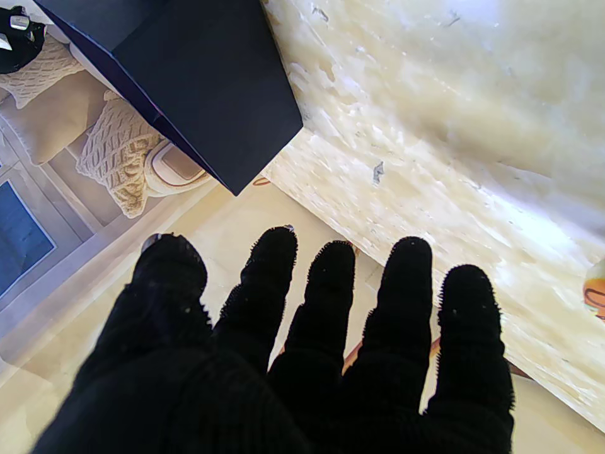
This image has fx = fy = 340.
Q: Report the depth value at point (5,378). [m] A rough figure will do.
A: 0.46 metres.
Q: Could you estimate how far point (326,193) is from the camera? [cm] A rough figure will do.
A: 37 centimetres.
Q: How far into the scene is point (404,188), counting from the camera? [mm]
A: 232 millimetres.
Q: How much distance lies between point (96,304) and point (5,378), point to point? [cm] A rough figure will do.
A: 16 centimetres.
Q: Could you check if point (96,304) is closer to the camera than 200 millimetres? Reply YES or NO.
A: NO.
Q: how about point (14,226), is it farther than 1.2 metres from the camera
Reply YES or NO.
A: NO.
